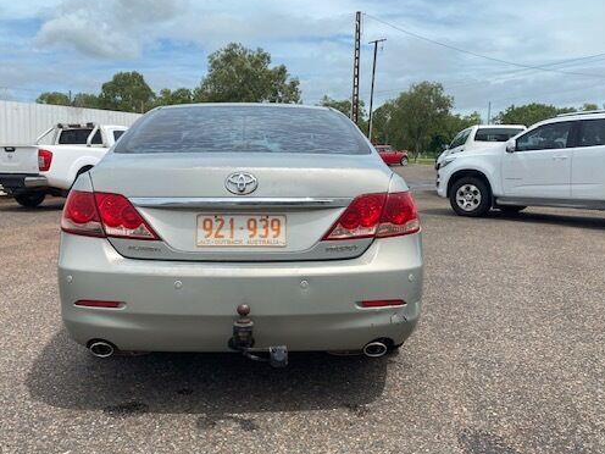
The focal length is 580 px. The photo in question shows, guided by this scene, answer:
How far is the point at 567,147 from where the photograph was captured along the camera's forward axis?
9619 millimetres

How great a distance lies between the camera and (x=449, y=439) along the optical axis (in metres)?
2.58

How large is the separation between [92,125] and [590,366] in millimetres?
11387

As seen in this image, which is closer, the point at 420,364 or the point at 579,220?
the point at 420,364

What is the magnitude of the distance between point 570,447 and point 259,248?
158 cm

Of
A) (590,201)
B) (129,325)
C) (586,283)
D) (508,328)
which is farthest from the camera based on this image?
(590,201)

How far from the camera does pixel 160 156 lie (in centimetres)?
273

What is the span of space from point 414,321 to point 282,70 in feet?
198

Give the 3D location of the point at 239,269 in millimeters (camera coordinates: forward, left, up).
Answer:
(2482, 269, -179)

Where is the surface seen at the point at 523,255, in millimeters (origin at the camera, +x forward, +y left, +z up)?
(7089, -2624, -340)

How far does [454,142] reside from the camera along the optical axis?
1720 centimetres

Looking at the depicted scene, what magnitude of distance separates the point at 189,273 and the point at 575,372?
2.32 meters

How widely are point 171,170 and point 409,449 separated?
1.57 m

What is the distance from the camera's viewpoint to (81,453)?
7.76 feet

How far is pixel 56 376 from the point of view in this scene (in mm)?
3113

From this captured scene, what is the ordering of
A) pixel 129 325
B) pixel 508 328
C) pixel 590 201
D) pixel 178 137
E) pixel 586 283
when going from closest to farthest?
pixel 129 325, pixel 178 137, pixel 508 328, pixel 586 283, pixel 590 201

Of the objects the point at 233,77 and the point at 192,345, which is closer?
the point at 192,345

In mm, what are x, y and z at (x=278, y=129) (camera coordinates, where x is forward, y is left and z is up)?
(3244, 134, 540)

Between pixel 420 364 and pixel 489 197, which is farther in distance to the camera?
pixel 489 197

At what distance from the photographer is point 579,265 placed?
6.55 meters

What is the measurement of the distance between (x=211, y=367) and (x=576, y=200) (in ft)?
26.5

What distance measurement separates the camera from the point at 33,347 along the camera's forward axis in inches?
140

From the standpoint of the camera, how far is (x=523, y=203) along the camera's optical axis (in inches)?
404
